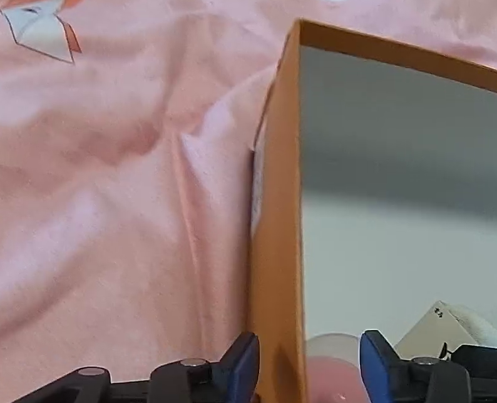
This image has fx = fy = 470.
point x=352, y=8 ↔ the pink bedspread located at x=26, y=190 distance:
37 cm.
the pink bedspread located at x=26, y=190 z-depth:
23 cm.
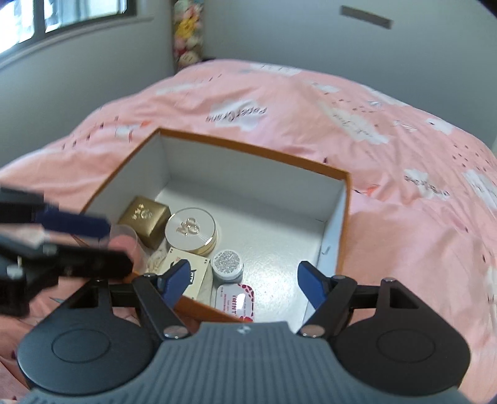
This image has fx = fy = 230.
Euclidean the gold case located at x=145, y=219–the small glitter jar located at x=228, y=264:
14 cm.
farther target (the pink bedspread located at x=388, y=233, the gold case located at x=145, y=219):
The gold case.
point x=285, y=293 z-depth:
30 cm.
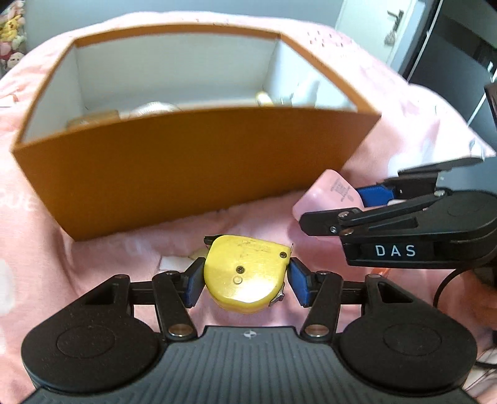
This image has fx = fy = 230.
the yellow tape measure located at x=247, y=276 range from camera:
13 cm.
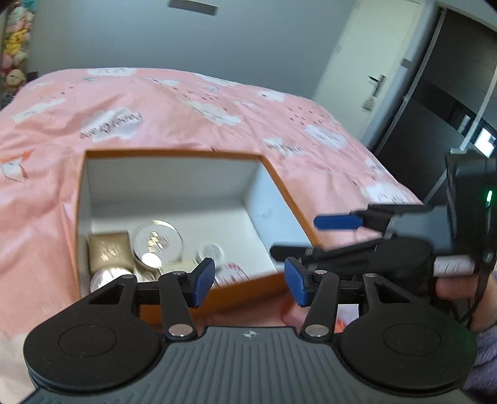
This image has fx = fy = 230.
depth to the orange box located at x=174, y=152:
33 cm.
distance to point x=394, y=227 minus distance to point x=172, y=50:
-140 cm.
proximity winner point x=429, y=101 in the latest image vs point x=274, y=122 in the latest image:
Point x=274, y=122 in the latest image.
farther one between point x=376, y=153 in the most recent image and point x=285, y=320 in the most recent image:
Point x=376, y=153 in the most recent image.
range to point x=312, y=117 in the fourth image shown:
107 cm.
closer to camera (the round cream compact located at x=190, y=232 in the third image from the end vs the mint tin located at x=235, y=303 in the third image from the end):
The mint tin.
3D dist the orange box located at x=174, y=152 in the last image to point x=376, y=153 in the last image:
229 cm.
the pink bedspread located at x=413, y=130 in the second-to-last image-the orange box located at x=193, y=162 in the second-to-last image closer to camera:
The orange box.
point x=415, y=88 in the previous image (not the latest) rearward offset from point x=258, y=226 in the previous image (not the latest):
22 cm.
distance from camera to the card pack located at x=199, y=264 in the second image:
29 cm.
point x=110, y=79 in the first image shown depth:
30 cm.
